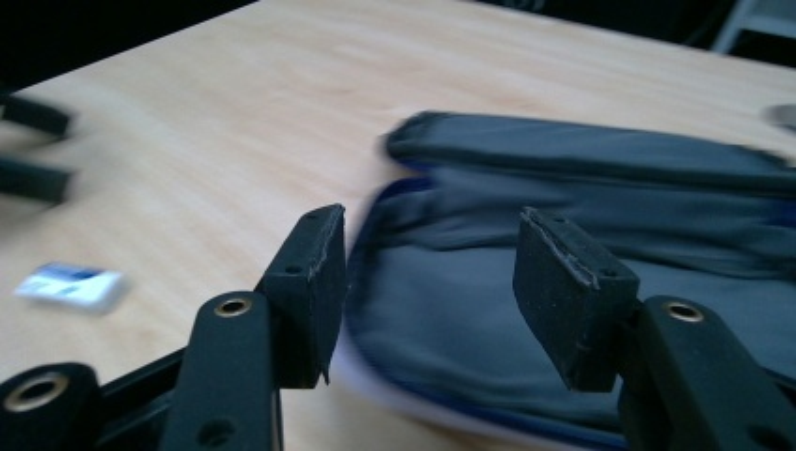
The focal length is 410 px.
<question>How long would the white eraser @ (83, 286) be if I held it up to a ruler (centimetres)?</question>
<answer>Maybe 4.2 centimetres.</answer>
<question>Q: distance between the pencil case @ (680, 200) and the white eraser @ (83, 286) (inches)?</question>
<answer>Roughly 11.4 inches in a straight line.</answer>
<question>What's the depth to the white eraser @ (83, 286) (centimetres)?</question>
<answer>The white eraser @ (83, 286) sits about 19.4 centimetres away.</answer>
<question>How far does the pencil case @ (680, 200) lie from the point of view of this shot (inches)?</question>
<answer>The pencil case @ (680, 200) sits about 7.7 inches away.</answer>
